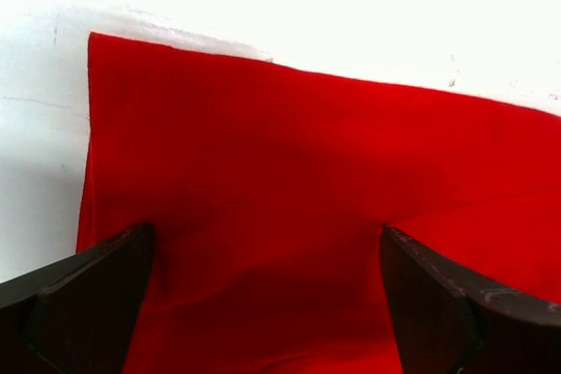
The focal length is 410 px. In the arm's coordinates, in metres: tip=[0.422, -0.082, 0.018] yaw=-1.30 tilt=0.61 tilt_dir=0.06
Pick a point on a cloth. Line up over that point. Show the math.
Cloth: pixel (286, 196)
Where the gripper would land: (263, 235)
Gap right in the picture ≈ 0.008 m
Gap up in the picture ≈ 0.014 m
Picture right, in the arm's axes = (cos(yaw), sin(yaw)) = (cos(-1.30), sin(-1.30)) = (0.267, -0.964)
Picture up, in the arm's axes = (-sin(yaw), cos(yaw)) = (0.964, 0.267)
Move = gap right × picture right + gap up × picture up = 0.008 × (0.267, -0.964) + 0.014 × (0.964, 0.267) = (0.016, -0.004) m
Target = tip + move = (0.422, -0.082) + (0.016, -0.004) = (0.438, -0.086) m
Distance to move = √(0.016² + (-0.004)²) = 0.016 m
Lined up already (within 0.02 m)? 0.016 < 0.02, so yes
